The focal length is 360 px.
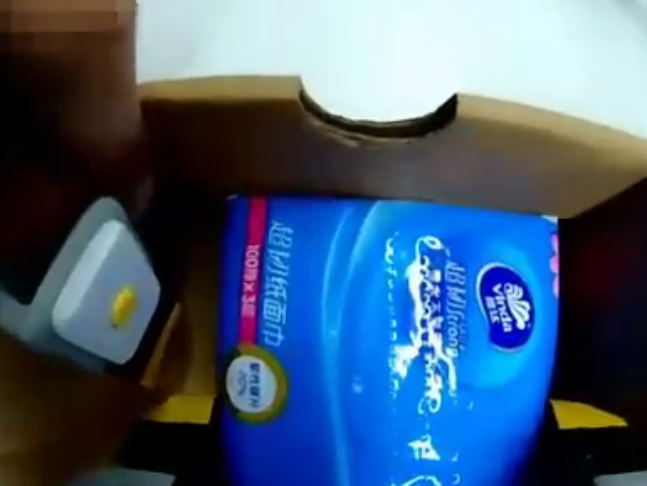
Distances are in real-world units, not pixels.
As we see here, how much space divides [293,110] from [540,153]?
5.1cm

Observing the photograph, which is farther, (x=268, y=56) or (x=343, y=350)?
(x=268, y=56)

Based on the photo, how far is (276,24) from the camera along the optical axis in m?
0.181

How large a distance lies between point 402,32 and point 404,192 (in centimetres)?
14.8

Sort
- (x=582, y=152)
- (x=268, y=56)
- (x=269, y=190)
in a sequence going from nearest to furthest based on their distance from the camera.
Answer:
(x=582, y=152) < (x=269, y=190) < (x=268, y=56)

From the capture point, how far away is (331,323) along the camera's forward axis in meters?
0.076

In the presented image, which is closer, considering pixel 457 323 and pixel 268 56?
pixel 457 323

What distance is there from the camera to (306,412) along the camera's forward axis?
2.80 inches

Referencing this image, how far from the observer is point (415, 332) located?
2.94 inches

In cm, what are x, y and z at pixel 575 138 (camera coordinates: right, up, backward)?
(5.0, 2.1, -5.6)

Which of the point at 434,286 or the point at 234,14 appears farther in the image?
the point at 234,14

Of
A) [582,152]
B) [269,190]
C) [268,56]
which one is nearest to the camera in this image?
[582,152]

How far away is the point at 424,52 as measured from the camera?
0.174 meters

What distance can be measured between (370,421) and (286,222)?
0.049 meters

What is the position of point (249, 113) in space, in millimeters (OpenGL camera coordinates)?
(-15, 25, -65)

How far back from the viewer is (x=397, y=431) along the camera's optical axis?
0.069 m

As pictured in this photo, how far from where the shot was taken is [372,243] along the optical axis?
8.1 centimetres

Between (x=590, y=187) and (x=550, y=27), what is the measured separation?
8.35 inches

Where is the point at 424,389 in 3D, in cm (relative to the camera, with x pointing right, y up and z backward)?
(2.1, -3.2, -7.1)

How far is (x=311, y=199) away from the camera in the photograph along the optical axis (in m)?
0.086

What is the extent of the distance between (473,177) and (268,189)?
0.051 meters

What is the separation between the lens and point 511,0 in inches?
7.63

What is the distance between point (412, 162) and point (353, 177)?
1.5 cm
